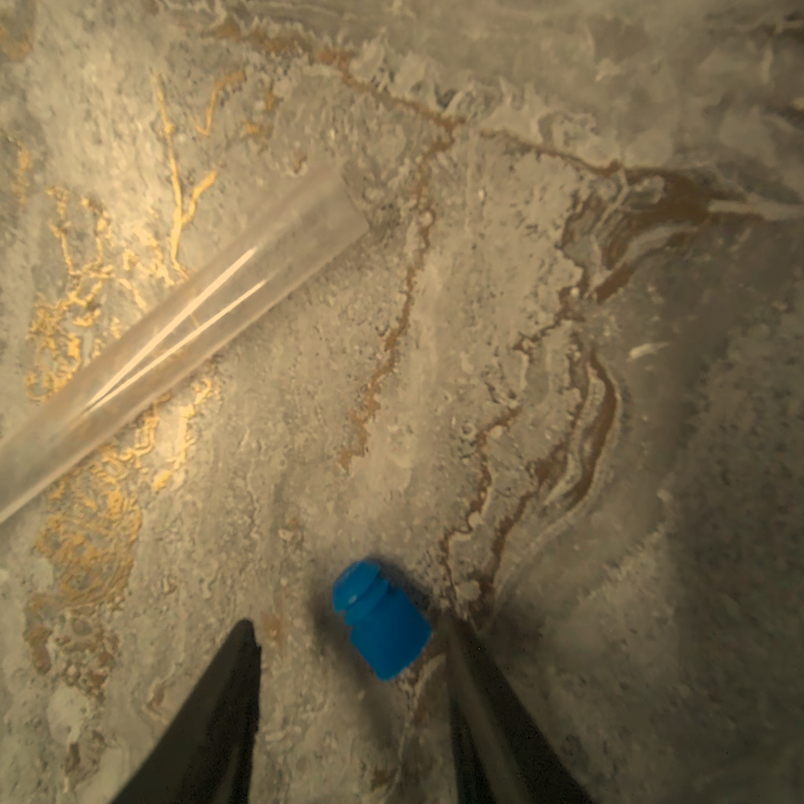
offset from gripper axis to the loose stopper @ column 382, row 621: right by 0.5 cm and up by 0.1 cm
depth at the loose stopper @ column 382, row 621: 10.0 cm
